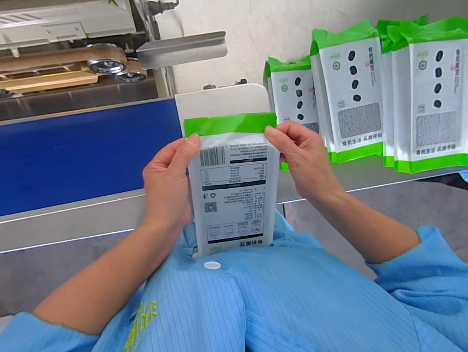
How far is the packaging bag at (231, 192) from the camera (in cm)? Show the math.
Endpoints: (231, 115), (231, 247)
Actual span ≈ 19.2 cm
Span in the image = 247 − 115 = 132 px
Focal length ≈ 230 px
Distance = focal length × actual span / span in the image = 230 × 19.2 / 132 = 33.5 cm
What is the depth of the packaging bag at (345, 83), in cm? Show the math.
Endpoints: (342, 31), (359, 158)
Actual span ≈ 26.3 cm
Span in the image = √((359 − 342)² + (158 − 31)²) = 128 px
Distance = focal length × actual span / span in the image = 230 × 26.3 / 128 = 47.3 cm
